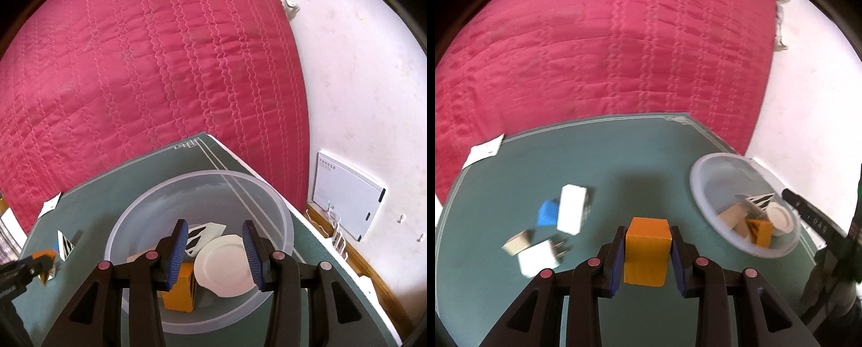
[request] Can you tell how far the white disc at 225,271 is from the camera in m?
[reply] 0.133
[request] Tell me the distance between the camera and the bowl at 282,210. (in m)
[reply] 0.163
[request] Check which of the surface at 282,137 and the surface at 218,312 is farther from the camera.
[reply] surface at 282,137
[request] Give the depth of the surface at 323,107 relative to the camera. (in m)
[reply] 0.552
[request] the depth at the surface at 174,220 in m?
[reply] 0.231
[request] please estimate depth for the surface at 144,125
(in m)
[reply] 0.486
